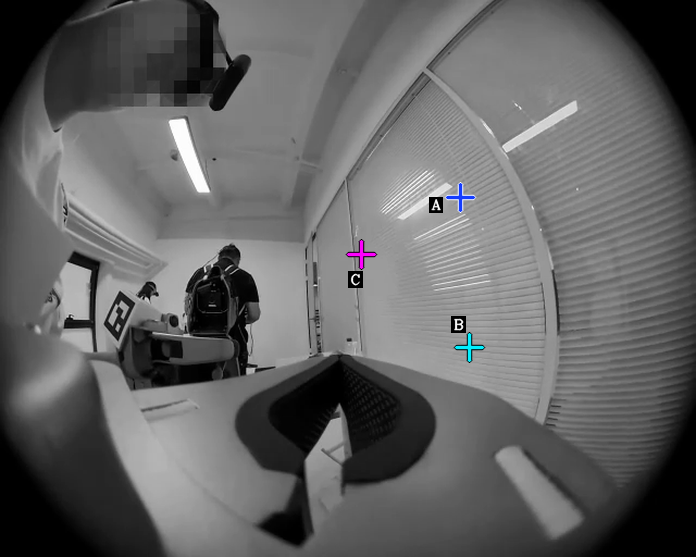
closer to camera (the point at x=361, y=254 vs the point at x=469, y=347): the point at x=469, y=347
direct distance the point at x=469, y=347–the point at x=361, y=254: 90.9 centimetres
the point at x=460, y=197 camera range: 52.2 centimetres
